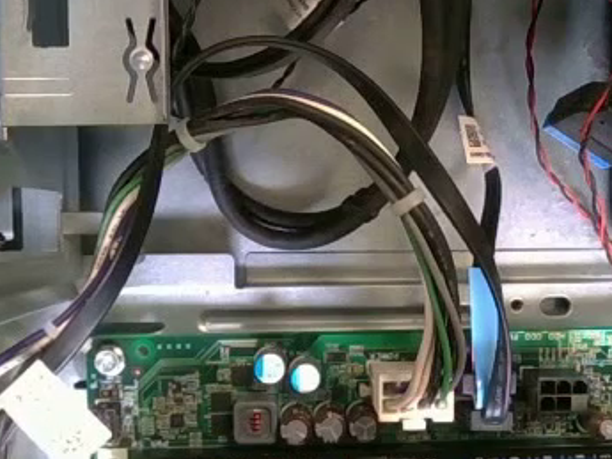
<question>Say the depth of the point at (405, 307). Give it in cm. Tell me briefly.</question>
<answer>The estimated depth of the point at (405, 307) from the camera is 19.9 centimeters.</answer>
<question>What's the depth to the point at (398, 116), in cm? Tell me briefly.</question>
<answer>The range from the camera to the point at (398, 116) is 15.5 centimeters.</answer>
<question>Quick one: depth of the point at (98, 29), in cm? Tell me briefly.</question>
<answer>In camera coordinates, the point at (98, 29) has a depth of 14.6 centimeters.</answer>
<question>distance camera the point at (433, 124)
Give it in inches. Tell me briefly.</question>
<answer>The point at (433, 124) is at a depth of 6.5 inches.</answer>
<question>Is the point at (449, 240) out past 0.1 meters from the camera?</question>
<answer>yes</answer>
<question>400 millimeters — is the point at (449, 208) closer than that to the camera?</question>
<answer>yes</answer>
